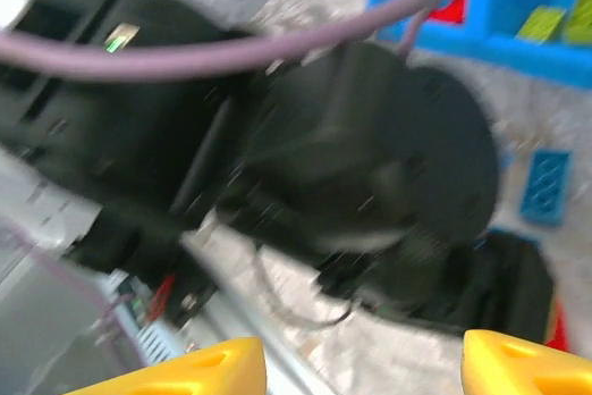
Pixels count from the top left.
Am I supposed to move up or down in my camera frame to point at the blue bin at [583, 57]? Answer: Up.
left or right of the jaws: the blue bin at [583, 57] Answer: Right.
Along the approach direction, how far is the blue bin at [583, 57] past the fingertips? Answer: About 31.5 cm.
